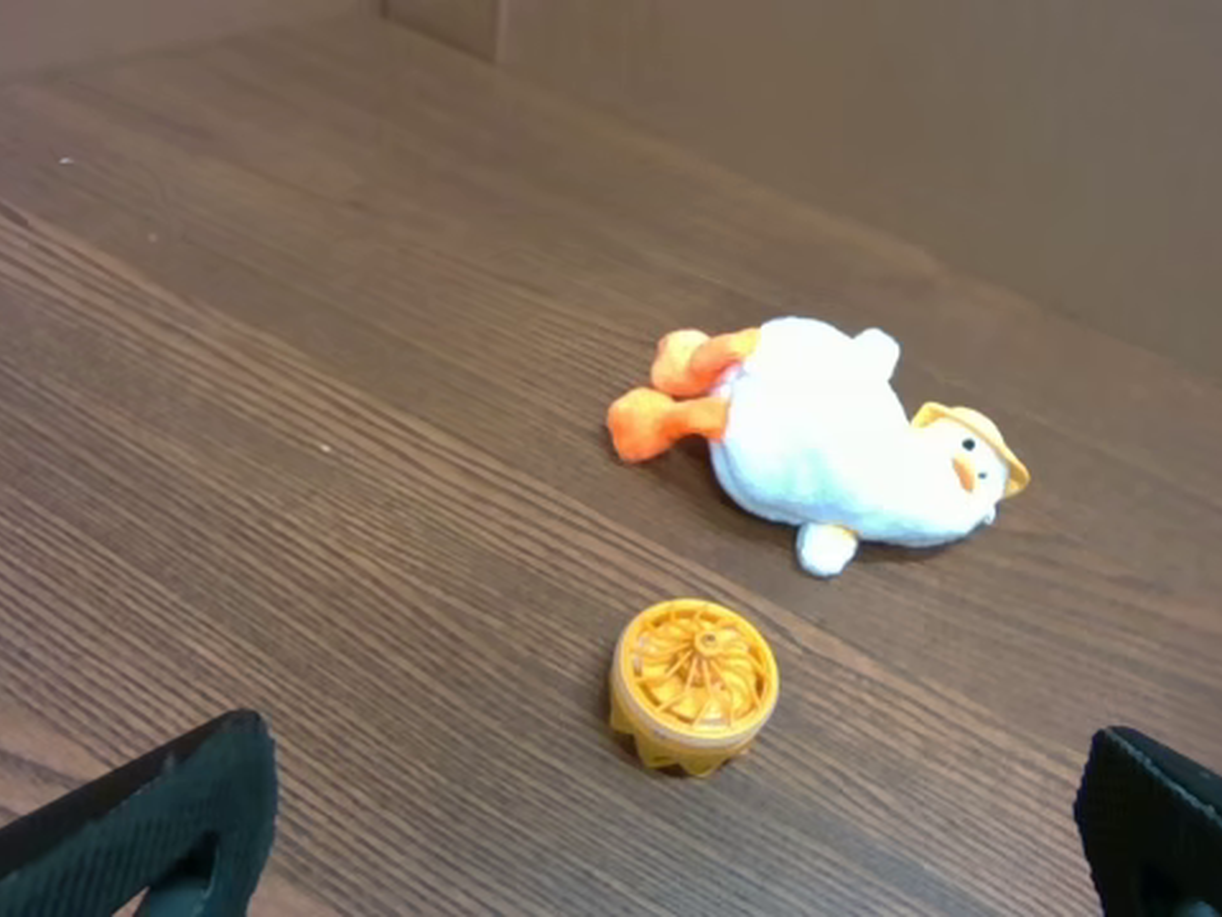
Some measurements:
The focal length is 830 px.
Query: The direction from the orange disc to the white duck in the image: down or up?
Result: up
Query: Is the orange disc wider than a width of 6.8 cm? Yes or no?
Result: No
